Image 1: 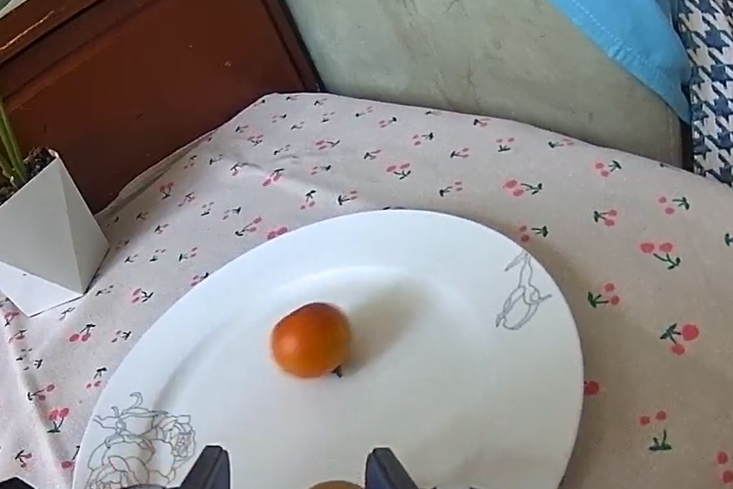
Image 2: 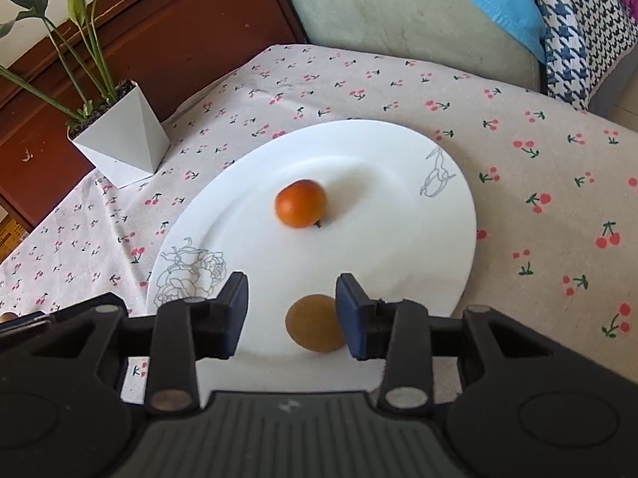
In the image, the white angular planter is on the left.
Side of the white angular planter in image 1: left.
